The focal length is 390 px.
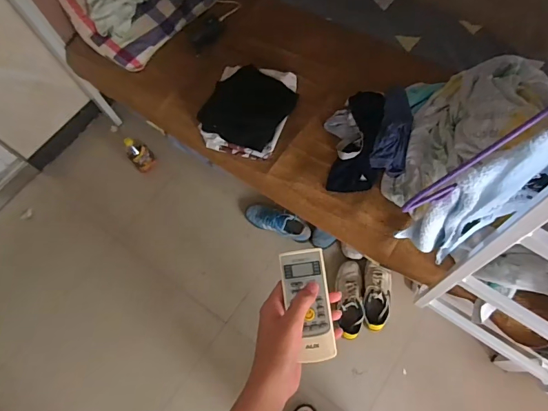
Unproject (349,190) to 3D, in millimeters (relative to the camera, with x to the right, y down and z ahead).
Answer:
(237, -47, 1215)

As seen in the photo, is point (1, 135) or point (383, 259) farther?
point (1, 135)

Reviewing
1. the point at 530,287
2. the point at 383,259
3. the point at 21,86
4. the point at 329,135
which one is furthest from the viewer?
the point at 21,86

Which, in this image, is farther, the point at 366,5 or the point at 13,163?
the point at 13,163

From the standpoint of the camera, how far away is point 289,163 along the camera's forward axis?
4.193 ft

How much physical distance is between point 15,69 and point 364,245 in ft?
5.00

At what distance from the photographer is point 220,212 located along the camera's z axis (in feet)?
6.03

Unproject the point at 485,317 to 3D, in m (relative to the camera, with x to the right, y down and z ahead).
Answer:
(0.564, 0.298, 1.006)

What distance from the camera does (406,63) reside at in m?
1.39

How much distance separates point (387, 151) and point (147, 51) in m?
0.97

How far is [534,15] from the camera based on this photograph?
1479 mm

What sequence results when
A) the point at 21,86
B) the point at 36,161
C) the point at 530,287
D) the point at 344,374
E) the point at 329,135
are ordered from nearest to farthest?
the point at 530,287, the point at 329,135, the point at 344,374, the point at 21,86, the point at 36,161

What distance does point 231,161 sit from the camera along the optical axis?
1.32m

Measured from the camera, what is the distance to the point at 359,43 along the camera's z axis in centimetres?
146.2

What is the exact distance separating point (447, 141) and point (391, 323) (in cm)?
69.1

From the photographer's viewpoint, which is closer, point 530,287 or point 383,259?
point 530,287

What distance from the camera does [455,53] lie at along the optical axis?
1.46 metres

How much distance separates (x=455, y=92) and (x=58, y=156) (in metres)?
1.80

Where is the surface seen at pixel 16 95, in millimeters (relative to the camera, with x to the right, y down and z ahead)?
(-1051, -454, 1712)

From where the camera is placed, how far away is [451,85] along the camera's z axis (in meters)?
1.22

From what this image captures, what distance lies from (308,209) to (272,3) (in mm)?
887

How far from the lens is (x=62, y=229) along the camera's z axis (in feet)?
6.38

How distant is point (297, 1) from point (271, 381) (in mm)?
1501
